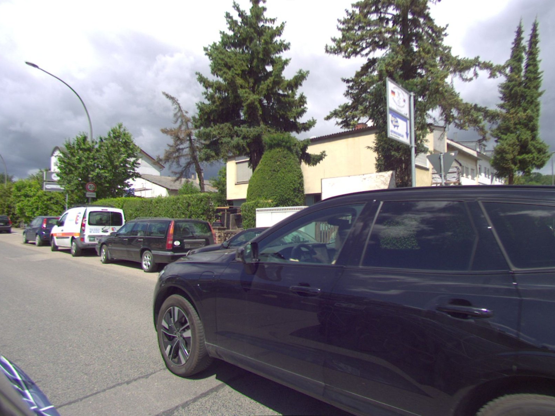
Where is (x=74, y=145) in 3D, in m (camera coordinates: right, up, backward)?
(-12.70, 3.83, -22.31)

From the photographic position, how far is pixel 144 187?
3770 centimetres

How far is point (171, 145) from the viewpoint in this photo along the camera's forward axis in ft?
57.2

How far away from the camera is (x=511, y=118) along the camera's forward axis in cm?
1229

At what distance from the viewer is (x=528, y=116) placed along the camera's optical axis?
12284 millimetres

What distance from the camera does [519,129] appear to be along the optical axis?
58.9ft

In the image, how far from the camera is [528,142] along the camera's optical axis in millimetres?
17326

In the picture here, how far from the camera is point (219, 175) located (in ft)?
105

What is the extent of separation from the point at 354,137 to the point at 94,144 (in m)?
16.8

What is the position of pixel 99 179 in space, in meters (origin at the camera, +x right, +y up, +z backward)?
(-11.11, 1.73, -22.09)

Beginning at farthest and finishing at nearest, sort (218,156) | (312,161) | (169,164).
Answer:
(169,164), (312,161), (218,156)

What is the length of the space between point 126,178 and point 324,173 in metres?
14.3

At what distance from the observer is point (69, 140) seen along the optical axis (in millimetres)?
22181

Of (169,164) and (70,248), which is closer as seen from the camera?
(70,248)

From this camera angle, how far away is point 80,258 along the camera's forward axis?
12.9m

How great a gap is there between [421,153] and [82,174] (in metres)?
20.2

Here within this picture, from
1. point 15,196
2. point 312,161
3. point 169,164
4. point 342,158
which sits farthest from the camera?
point 15,196

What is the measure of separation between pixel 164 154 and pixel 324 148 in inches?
378

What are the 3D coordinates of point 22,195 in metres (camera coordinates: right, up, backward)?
(-24.40, 1.23, -34.33)

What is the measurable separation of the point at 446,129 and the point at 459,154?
17.6 feet

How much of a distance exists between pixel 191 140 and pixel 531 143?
17.7 meters

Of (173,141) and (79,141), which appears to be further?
(79,141)
